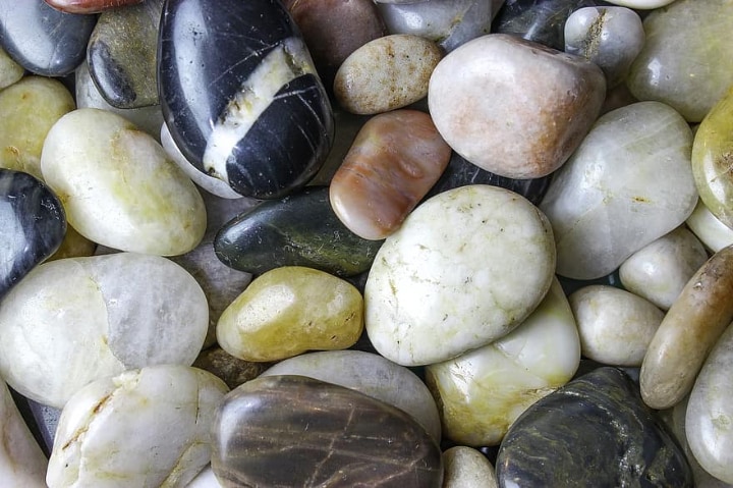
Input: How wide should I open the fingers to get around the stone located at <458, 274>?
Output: 2.9 cm
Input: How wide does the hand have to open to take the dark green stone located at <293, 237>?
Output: 1.4 cm
